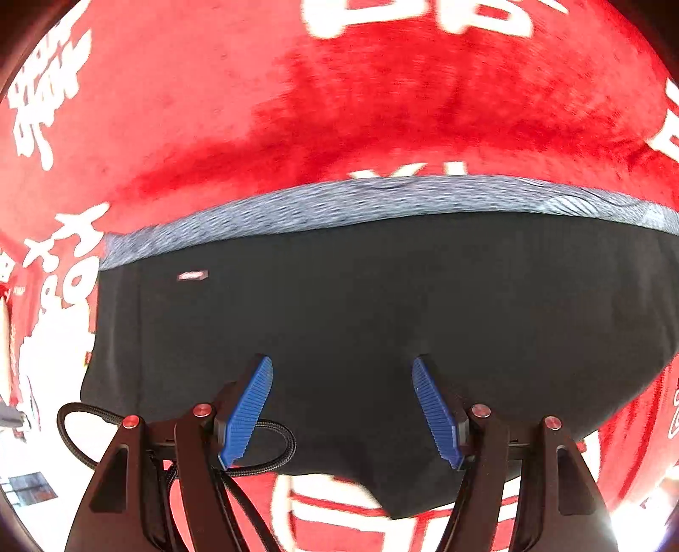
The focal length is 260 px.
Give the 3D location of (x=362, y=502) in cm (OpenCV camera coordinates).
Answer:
(1.3, 12.5, 11.6)

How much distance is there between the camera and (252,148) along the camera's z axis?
200mm

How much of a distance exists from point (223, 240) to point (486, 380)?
0.205m

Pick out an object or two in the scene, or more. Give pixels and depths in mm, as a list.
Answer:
- red blanket (340, 106): 165 mm
- black pants (382, 306): 157 mm
- blue-grey waistband (361, 200): 181 mm

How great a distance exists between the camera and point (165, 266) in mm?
182

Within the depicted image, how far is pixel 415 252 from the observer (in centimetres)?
16.1

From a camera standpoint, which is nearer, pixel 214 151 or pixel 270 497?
pixel 270 497

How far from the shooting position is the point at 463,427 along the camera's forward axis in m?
0.067

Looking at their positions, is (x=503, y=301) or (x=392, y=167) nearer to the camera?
(x=503, y=301)

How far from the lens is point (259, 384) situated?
3.81 inches

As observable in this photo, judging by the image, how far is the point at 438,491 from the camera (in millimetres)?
110

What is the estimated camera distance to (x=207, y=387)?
6.06 inches

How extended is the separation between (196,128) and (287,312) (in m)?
0.173

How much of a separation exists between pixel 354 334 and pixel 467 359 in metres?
0.070

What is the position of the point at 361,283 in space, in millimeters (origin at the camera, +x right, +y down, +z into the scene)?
(14, -4, 164)

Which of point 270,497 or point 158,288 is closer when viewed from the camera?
point 270,497

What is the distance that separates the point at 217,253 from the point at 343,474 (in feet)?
0.570

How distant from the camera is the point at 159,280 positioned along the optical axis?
0.179 m
